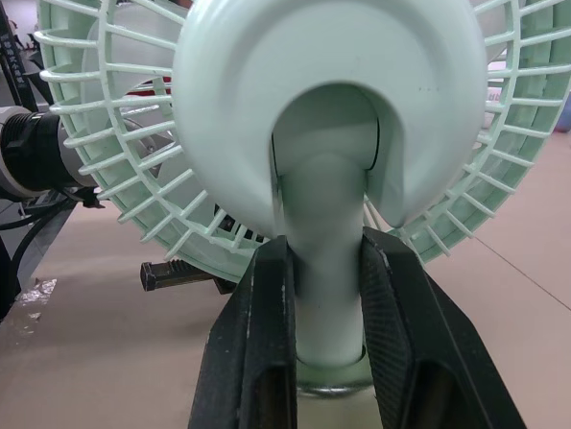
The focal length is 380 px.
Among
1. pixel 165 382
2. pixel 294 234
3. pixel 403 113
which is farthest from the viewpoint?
pixel 165 382

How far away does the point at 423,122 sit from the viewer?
0.201 ft

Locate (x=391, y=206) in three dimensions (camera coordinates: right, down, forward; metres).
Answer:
(0.020, -0.001, 0.073)

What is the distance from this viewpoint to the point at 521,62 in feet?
0.321

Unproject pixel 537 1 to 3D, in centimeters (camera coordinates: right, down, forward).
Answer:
(6.1, -5.2, 8.9)

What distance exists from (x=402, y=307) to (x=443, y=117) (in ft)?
0.105

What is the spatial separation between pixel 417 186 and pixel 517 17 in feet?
0.190

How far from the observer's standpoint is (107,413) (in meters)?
0.206

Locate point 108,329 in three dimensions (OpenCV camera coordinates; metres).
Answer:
(-0.121, 0.079, 0.262)

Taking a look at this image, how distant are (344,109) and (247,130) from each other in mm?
18

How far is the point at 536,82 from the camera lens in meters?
0.098

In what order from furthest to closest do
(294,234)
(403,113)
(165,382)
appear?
(165,382) > (294,234) > (403,113)

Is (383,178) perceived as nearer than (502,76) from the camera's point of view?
Yes

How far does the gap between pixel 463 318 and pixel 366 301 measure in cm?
2.3

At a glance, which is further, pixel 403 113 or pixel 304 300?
pixel 304 300

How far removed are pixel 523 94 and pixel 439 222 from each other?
4.2 cm

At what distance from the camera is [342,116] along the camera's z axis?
2.67 inches

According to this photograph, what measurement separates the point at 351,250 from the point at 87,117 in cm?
7.6

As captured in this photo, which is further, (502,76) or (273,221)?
(502,76)

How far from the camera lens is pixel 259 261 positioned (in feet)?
0.242

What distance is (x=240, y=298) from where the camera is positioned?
0.222 feet

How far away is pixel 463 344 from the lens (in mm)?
61

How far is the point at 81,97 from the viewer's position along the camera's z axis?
0.099 m
